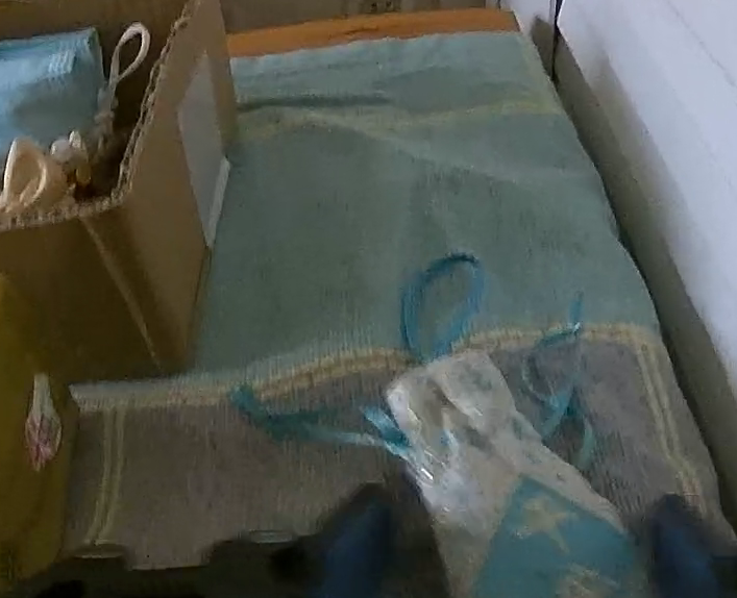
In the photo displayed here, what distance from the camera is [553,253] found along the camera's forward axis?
228mm

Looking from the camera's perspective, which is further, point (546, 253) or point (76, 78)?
point (76, 78)

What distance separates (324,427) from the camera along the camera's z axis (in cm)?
19.2

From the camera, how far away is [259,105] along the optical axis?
31.1cm

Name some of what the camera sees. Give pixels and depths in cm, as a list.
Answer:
- small patterned sachet [523,530]: 13.3 cm
- grey woven mat [185,477]: 19.0 cm

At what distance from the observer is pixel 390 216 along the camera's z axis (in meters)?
0.249

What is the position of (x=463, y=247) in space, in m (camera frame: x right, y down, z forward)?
(0.029, -0.016, 0.234)

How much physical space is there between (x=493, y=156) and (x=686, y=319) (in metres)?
0.089

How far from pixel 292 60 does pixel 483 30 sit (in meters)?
0.091

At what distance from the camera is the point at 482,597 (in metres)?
0.127

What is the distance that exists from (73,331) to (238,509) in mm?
66

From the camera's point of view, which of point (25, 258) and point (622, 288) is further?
point (622, 288)

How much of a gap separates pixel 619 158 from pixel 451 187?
0.270 feet

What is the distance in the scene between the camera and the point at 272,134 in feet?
0.960

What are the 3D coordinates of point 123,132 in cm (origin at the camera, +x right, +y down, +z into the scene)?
(-9.1, -6.0, 27.0)

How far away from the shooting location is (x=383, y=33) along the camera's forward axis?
0.357 metres

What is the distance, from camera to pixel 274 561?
92mm

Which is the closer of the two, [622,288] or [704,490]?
[704,490]
